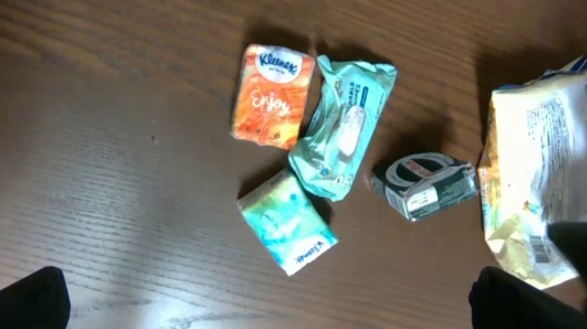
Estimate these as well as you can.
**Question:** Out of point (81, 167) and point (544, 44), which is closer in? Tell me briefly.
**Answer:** For point (81, 167) versus point (544, 44), closer to the camera is point (81, 167).

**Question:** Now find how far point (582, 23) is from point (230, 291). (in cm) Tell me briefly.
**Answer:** Point (230, 291) and point (582, 23) sit about 41.3 cm from each other.

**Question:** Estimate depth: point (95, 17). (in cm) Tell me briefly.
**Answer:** Looking through the camera, point (95, 17) is about 29.6 cm away.

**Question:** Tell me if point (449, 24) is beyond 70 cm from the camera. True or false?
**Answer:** False

